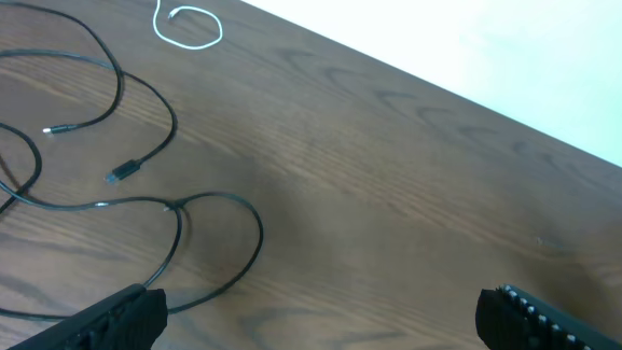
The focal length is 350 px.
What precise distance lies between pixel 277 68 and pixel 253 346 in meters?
0.454

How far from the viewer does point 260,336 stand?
0.410 meters

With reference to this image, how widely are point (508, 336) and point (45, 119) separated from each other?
552 millimetres

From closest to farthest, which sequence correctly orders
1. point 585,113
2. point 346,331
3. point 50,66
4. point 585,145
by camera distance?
point 346,331, point 50,66, point 585,113, point 585,145

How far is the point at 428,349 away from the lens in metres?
0.463

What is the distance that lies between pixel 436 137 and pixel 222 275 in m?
0.476

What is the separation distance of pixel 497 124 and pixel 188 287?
70.7 centimetres

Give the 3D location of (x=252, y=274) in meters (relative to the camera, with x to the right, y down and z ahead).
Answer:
(-0.073, 0.125, 0.442)

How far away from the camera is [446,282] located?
1.719ft

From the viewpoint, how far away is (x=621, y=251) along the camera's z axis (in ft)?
2.269

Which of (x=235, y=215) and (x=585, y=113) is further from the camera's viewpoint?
(x=585, y=113)

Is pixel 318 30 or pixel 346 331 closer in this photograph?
pixel 346 331

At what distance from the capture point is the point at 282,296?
0.440 metres

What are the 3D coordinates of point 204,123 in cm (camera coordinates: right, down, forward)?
(-15.9, -7.7, 53.0)

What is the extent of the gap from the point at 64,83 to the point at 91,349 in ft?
1.775

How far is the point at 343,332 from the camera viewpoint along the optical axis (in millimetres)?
440

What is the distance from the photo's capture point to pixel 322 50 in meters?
0.701

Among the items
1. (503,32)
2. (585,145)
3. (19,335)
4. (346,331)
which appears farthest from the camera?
(585,145)

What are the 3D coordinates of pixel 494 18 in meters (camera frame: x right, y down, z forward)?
(0.335, -0.286, 0.628)

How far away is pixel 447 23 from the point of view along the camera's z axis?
0.652 meters

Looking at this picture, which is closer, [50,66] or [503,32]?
[50,66]

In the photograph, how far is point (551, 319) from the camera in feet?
0.226
